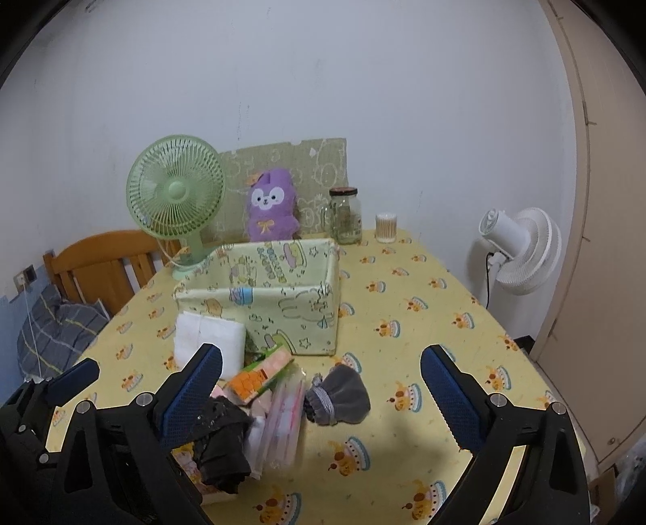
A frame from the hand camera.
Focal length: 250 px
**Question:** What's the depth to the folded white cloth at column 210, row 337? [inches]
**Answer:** 10.0 in.

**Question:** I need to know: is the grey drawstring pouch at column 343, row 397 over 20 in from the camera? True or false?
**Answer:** False.

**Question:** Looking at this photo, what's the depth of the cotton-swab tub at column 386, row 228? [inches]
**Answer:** 24.5 in.

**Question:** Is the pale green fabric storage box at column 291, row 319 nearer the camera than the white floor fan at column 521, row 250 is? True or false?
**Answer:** True.

